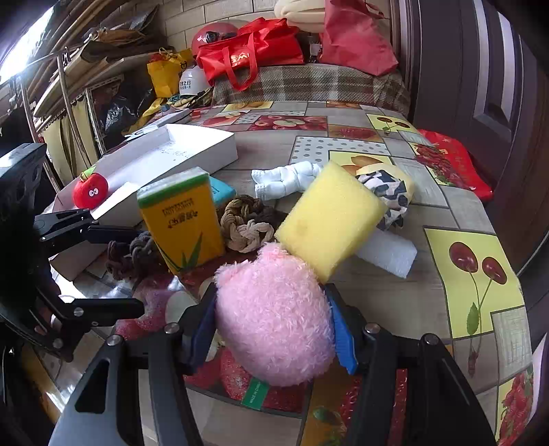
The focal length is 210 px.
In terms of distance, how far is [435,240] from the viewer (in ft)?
0.530

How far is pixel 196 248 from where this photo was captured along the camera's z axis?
0.503 feet

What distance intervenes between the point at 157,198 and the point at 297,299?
102 mm

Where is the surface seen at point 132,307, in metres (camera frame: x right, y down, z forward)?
(-0.092, 0.049, 0.111)

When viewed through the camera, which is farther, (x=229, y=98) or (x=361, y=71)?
(x=229, y=98)

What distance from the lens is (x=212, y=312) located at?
95 mm

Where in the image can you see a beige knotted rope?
[247, 226]

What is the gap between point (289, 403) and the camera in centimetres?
9.3

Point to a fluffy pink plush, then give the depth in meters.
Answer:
(275, 319), 0.087 meters

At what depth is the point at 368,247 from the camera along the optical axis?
0.440 ft

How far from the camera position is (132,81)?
836mm

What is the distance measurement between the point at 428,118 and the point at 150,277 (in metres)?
0.868

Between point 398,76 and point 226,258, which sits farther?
point 398,76

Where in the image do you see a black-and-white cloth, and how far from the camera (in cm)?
[388,196], 13.6 cm

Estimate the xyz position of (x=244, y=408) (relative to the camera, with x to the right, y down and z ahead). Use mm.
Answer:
(-16, 104, 92)

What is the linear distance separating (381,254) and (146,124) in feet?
3.961

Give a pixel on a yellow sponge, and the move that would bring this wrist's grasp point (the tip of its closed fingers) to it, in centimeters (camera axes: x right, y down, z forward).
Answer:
(329, 220), offset (3.0, -4.3, -1.9)

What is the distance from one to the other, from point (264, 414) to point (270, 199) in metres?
0.180

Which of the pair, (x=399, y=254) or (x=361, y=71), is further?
(x=361, y=71)

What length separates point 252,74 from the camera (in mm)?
572

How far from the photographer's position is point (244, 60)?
0.555m

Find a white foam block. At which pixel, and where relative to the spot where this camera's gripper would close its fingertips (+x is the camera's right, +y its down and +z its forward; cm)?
[388,254], offset (8.0, -2.1, 0.2)
